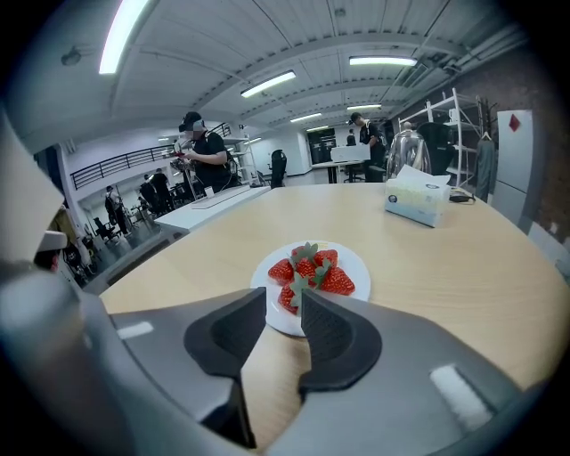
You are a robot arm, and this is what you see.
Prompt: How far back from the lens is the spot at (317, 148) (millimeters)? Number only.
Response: 4639

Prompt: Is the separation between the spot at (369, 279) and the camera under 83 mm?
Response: no

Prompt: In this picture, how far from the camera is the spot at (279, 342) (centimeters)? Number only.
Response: 10.6

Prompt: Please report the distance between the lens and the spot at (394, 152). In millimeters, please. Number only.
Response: 333

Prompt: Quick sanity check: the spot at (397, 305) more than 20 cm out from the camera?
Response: no

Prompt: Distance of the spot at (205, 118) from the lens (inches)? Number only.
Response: 111.0

